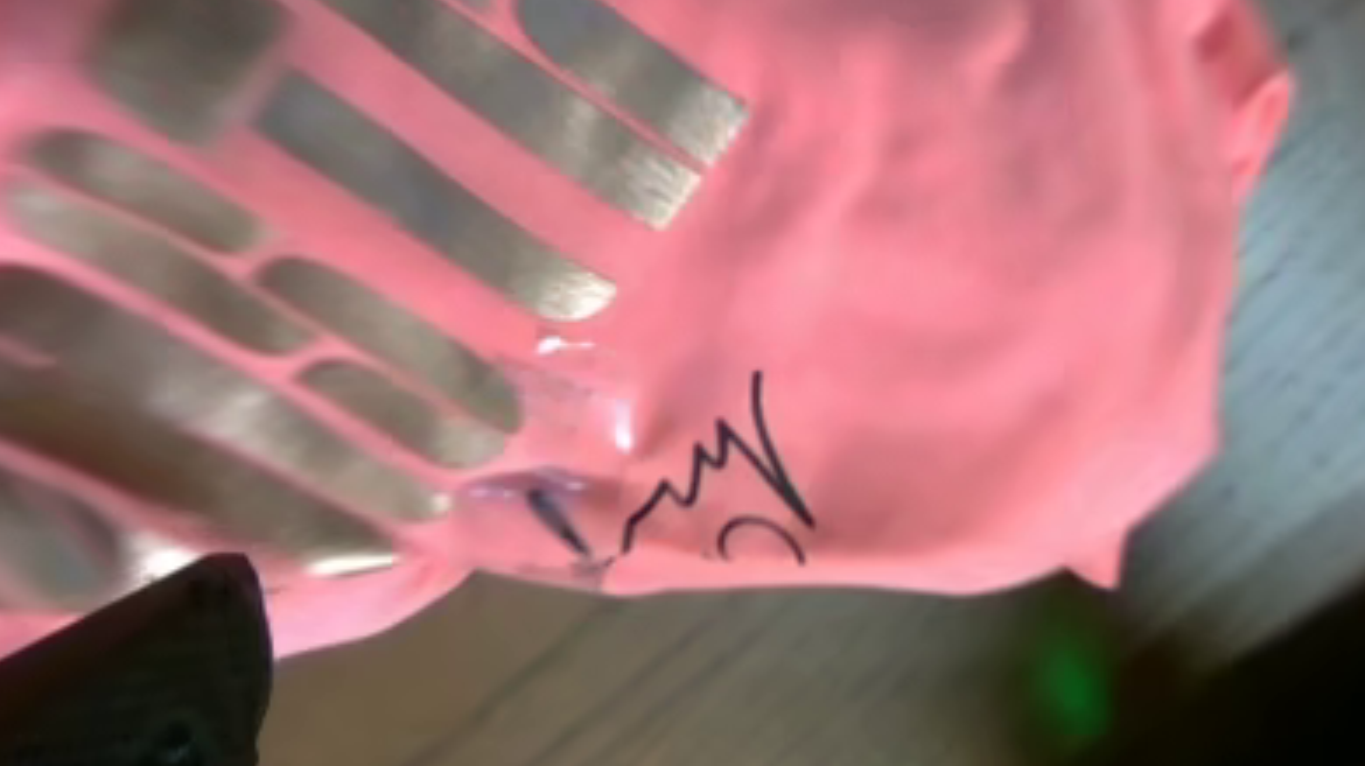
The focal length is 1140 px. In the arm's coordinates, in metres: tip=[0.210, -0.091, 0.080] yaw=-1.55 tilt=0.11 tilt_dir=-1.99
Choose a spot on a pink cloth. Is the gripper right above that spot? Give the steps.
Pink cloth: at (852, 162)
Spot straight below the gripper: (790, 340)
Gap right in the picture ≈ 0.007 m
Gap up in the picture ≈ 0.022 m
Picture right, in the arm's axes = (cos(yaw), sin(yaw)) = (cos(-1.55), sin(-1.55)) = (0.021, -1.000)
Picture up, in the arm's axes = (-sin(yaw), cos(yaw)) = (1.000, 0.021)
Move = gap right × picture right + gap up × picture up = 0.007 × (0.021, -1.000) + 0.022 × (1.000, 0.021) = (0.022, -0.007) m
New position = tip + move = (0.210, -0.091) + (0.022, -0.007) = (0.232, -0.098) m
Distance to move = √(0.022² + (-0.007)²) = 0.023 m
Lined up (within 0.02 m)? 0.023 ≥ 0.02, so no
